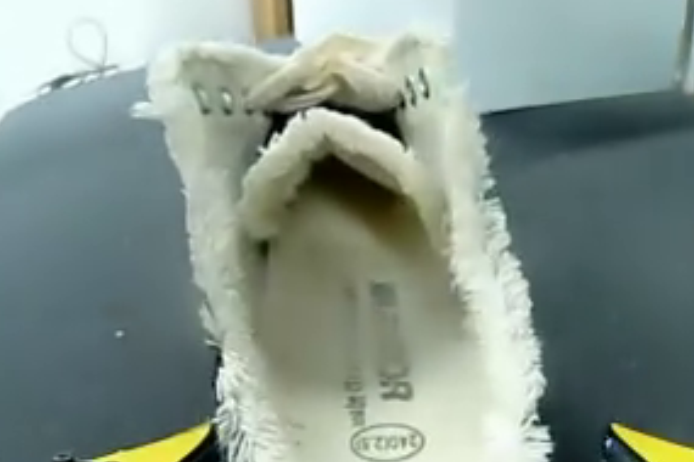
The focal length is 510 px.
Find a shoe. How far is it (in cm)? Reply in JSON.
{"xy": [366, 336], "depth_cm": 12.9}
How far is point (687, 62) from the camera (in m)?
1.99
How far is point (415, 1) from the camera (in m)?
0.36
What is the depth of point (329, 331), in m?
0.13
